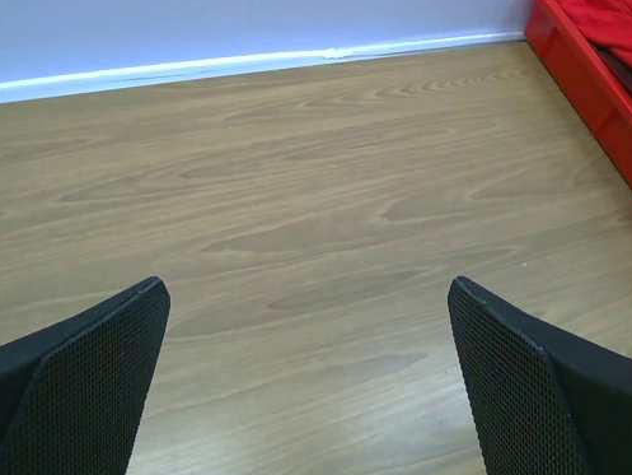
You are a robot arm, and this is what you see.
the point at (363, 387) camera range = 44 centimeters.
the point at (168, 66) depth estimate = 61 centimeters.
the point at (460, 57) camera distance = 67 centimeters.
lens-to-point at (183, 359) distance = 44 centimeters.
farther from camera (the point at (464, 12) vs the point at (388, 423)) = The point at (464, 12).
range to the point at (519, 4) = 68 centimeters.
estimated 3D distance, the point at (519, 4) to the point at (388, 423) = 59 centimeters.
